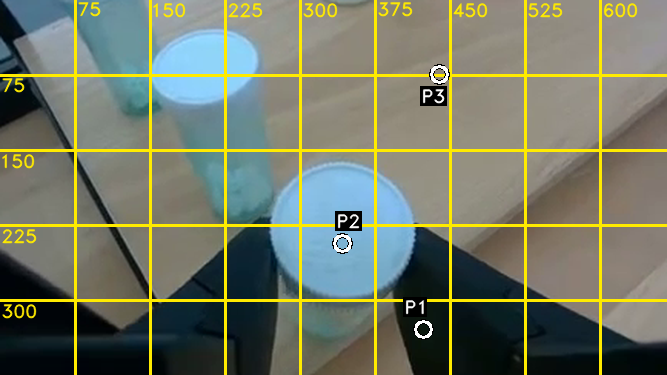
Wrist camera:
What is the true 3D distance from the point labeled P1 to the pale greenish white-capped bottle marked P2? The distance is about 2.0 cm.
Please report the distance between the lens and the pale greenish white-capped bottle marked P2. It's 9.0 cm away.
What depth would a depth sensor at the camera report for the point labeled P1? 8.9 cm, roughly.
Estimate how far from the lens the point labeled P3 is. Close to 19.9 cm.
